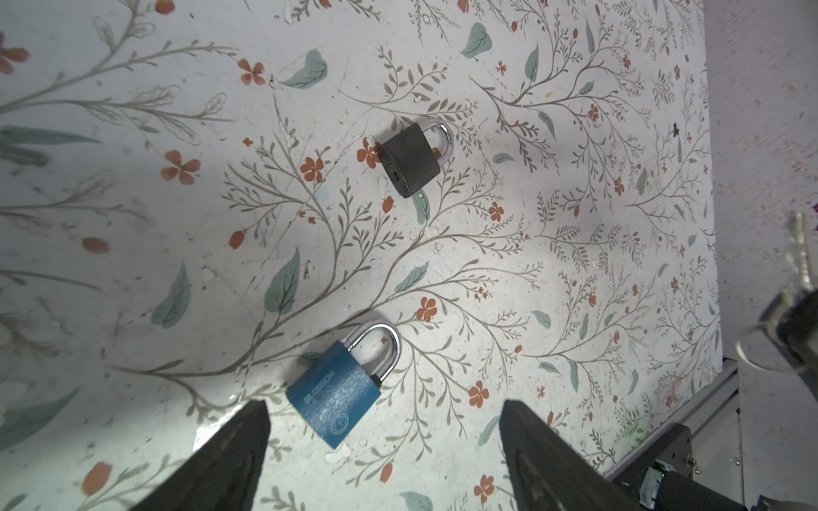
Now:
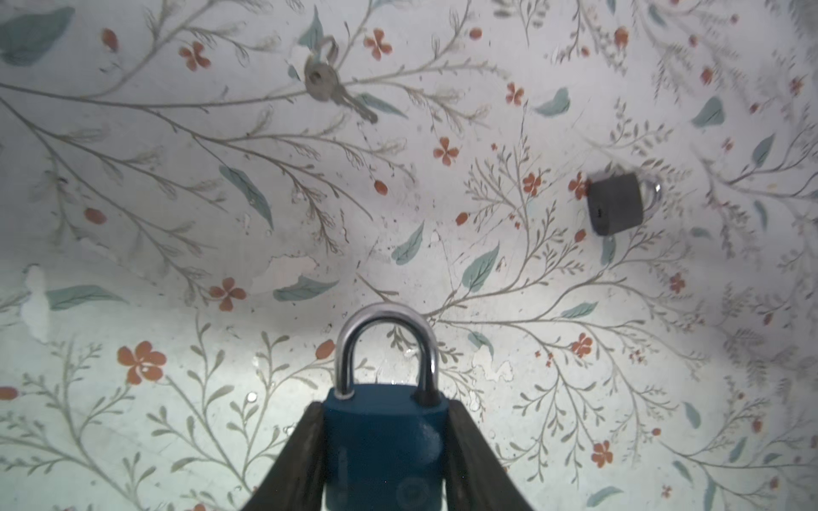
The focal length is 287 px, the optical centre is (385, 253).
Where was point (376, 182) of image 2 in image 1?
[84, 240]
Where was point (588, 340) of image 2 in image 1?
[431, 301]
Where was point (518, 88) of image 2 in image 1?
[254, 64]
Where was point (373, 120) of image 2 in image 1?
[41, 161]
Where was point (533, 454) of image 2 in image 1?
[413, 434]
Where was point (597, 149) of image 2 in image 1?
[375, 108]
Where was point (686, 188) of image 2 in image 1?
[477, 120]
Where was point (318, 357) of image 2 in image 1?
[90, 491]
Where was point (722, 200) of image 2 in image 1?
[512, 121]
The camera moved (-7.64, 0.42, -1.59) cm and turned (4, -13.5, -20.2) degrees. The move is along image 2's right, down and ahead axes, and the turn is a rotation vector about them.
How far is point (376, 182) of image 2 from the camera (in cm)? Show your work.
Match in image 1: (84, 240)
Lens distortion: small
With the camera's turn undone = (84, 240) rotated by (-4, 13.5, 20.2) degrees = (215, 186)
Parallax in x = 215 - 376 = -161 px
Pixels from centre = 215 - 385 = -170 px
Depth = (focal length · move right - pixels from centre · move ahead) / parallax = (287 · (-7.64) - (-170) · (-1.59)) / (-161) = (-2192.68 - 270.3) / (-161) = -2462.98 / (-161) = 15.3 cm
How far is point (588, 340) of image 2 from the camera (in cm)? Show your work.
Match in image 1: (431, 301)
Lens distortion: small
With the camera's turn undone = (431, 301) rotated by (-4, 13.5, 20.2) degrees = (479, 352)
Parallax in x = 479 - 588 = -109 px
Pixels from centre = 479 - 385 = 94 px
Depth = (focal length · move right - pixels from centre · move ahead) / parallax = (287 · (-7.64) - 94 · (-1.59)) / (-109) = (-2192.68 - (-149.46)) / (-109) = -2043.22 / (-109) = 18.7 cm
